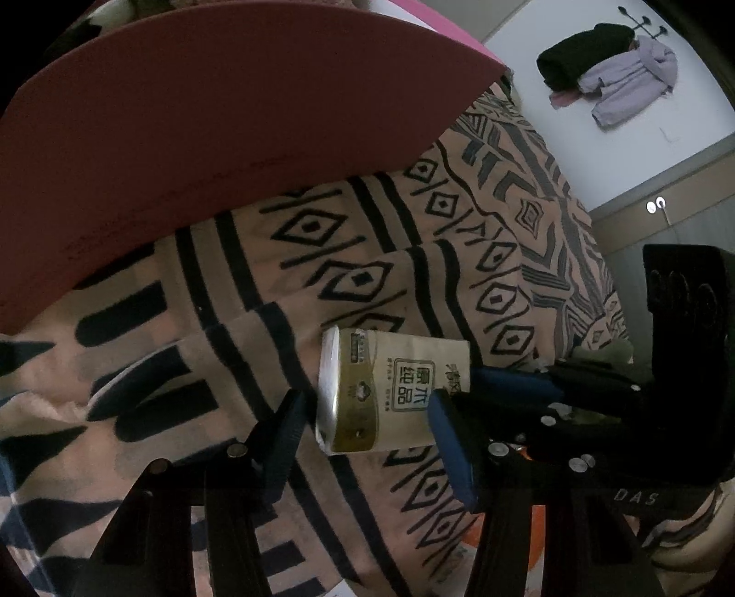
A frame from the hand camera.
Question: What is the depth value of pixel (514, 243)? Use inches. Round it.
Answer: 7 in

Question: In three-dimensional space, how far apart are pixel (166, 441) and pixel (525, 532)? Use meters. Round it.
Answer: 0.13 m

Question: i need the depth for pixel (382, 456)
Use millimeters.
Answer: 133 mm

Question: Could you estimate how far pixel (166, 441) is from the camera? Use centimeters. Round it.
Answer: 9 cm

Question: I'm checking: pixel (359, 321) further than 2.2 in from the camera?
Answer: yes

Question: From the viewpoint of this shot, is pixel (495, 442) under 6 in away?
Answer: yes

